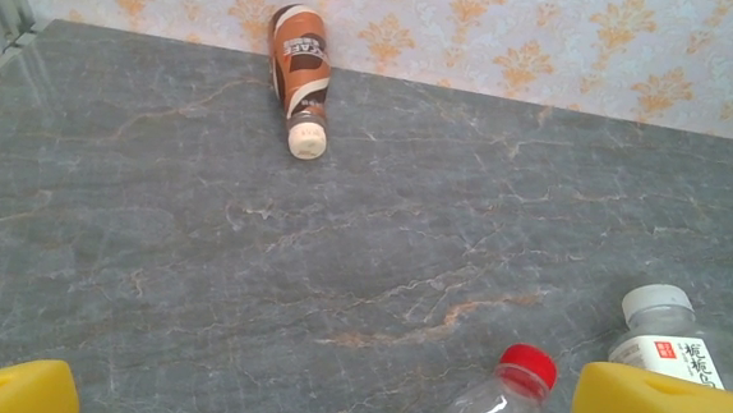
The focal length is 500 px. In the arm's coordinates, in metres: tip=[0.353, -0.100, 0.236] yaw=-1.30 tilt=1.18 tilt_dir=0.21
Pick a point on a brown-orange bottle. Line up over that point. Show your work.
Brown-orange bottle: pixel (299, 72)
Where the gripper would land: below the image
Gap right in the image ≈ -0.001 m
Gap up in the image ≈ 0.351 m
Image right, in the arm's axes = (cos(yaw), sin(yaw)) = (cos(-1.30), sin(-1.30)) = (0.267, -0.964)
Image up, in the arm's axes = (-sin(yaw), cos(yaw)) = (0.964, 0.267)
Move = gap right · image right + gap up · image up = -0.001 · (0.267, -0.964) + 0.351 · (0.964, 0.267) = (0.338, 0.095) m
Target = tip + move = (0.353, -0.100) + (0.338, 0.095) = (0.691, -0.005) m
Distance to move = √(0.338² + 0.095²) = 0.351 m
Already lined up (within 0.02 m)? 0.351 ≥ 0.02, so no
